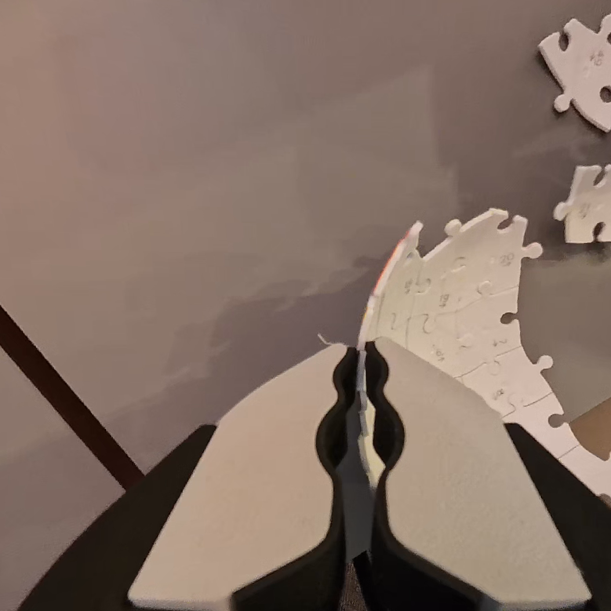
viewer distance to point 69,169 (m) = 0.169
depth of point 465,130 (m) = 0.177
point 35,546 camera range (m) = 0.188
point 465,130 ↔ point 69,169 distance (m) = 0.134
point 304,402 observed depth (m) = 0.099
